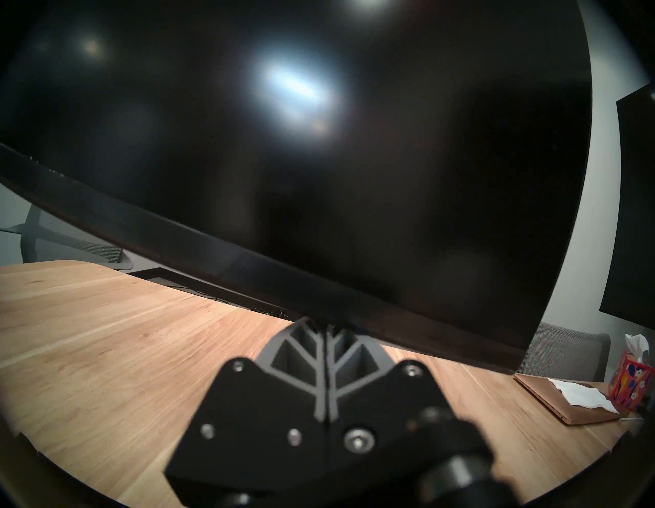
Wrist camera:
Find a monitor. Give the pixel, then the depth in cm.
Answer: 318,177, 9.3 cm
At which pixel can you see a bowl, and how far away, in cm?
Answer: I can't find the bowl in this picture.
